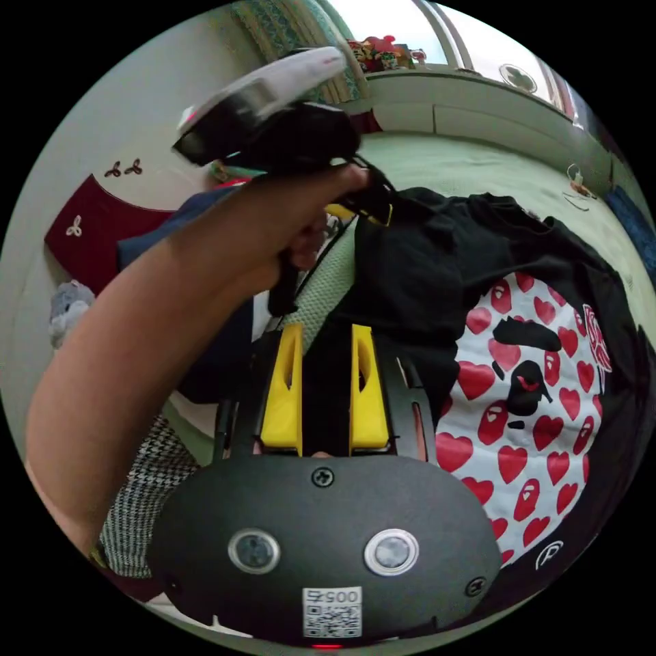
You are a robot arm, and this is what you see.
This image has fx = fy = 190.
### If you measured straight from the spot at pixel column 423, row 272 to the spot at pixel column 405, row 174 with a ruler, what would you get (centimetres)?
34.1 centimeters

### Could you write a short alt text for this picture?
Fisheye view of a gripper over clothes on a bed, with a person's arm reaching across.

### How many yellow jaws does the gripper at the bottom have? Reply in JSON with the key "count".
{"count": 2}

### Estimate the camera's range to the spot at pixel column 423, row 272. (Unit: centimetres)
17.9 centimeters

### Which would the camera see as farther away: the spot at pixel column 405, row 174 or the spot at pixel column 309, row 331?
The spot at pixel column 405, row 174

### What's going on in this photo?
A person's arm holds up a handheld device beside a black gripper, with a black heart-print T-shirt and other clothes spread out in a bedroom.

